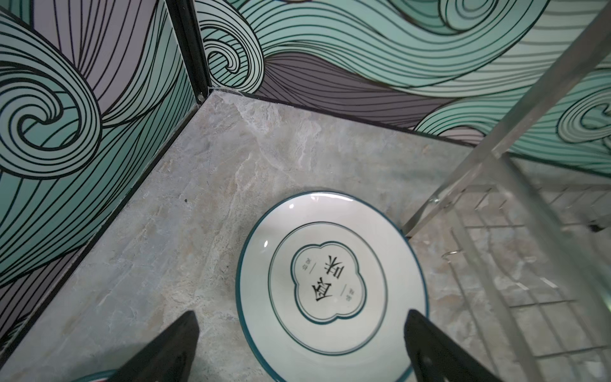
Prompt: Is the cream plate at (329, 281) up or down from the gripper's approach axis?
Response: down

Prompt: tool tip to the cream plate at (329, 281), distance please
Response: roughly 6.0 inches

